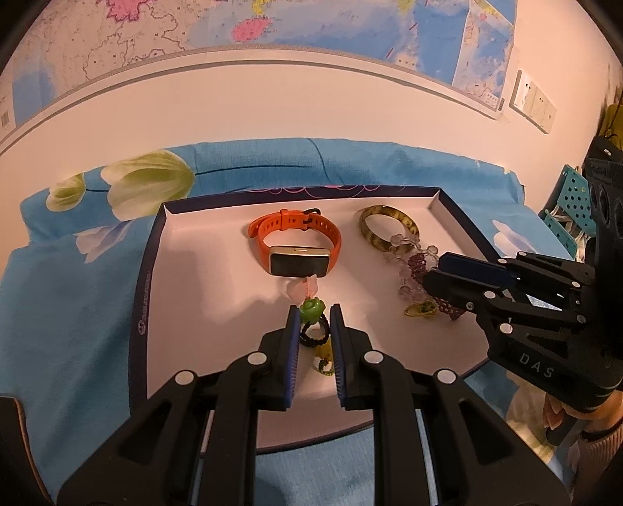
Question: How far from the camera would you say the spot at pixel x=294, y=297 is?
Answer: roughly 16.3 cm

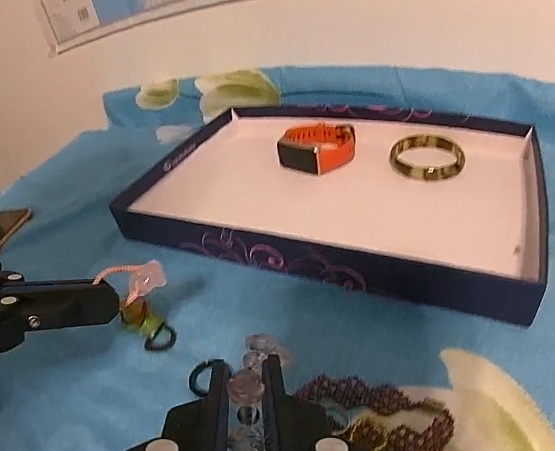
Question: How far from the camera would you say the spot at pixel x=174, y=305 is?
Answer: roughly 24.3 cm

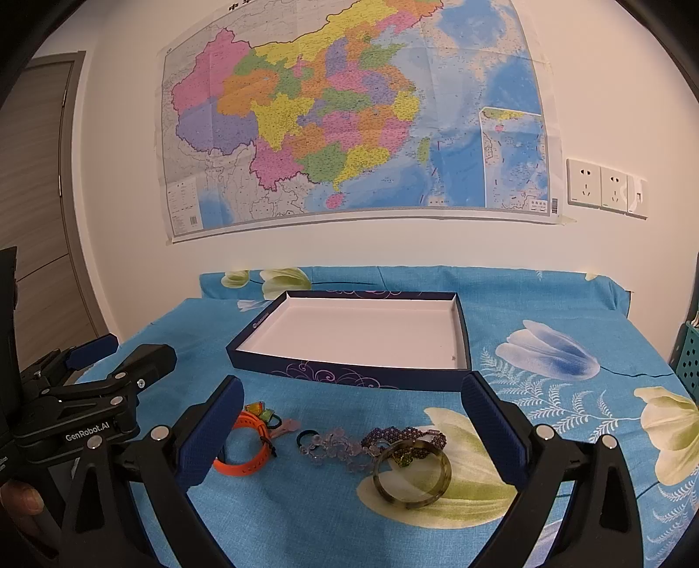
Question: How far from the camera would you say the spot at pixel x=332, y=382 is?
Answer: roughly 29.4 cm

